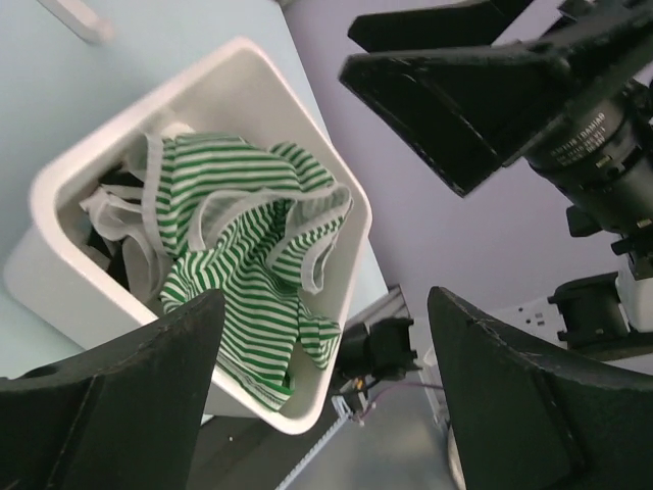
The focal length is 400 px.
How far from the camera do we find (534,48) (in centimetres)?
16.2

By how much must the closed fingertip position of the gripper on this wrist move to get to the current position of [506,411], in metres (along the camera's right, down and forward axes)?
(0.040, 0.017, -0.065)

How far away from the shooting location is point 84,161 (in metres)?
0.252

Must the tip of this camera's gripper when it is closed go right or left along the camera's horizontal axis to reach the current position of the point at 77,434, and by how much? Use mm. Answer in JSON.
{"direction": "left", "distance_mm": 39}

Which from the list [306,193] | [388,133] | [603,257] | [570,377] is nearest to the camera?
[570,377]

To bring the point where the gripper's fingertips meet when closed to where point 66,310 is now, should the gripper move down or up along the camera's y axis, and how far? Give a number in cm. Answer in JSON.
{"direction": "down", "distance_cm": 2.9}

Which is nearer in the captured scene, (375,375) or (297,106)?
(297,106)

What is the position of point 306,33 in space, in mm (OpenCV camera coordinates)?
(-55, -506, 933)

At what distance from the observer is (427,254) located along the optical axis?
34.50 inches

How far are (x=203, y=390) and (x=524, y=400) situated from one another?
9.4 cm

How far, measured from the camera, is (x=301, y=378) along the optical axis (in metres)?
0.375

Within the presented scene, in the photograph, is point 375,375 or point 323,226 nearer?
point 323,226

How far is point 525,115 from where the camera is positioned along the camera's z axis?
0.174 metres

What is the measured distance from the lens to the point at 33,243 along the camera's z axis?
0.238 metres

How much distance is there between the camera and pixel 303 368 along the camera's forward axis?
378mm

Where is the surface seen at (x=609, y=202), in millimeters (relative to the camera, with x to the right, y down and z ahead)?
(165, -27, 233)

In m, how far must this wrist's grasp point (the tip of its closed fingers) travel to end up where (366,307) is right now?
0.654

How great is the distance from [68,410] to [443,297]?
0.104 meters

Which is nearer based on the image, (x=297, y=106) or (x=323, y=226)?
(x=323, y=226)

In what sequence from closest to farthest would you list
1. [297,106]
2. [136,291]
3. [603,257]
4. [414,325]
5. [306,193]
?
[136,291], [306,193], [297,106], [414,325], [603,257]

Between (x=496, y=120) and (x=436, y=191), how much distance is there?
68.4 centimetres

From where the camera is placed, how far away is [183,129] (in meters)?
0.514

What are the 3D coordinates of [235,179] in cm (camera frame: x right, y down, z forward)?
(-8.4, -6.1, 35.4)

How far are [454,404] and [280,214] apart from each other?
0.335 metres

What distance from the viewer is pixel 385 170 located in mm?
890

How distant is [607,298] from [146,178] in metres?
0.499

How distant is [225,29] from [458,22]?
1.934 ft
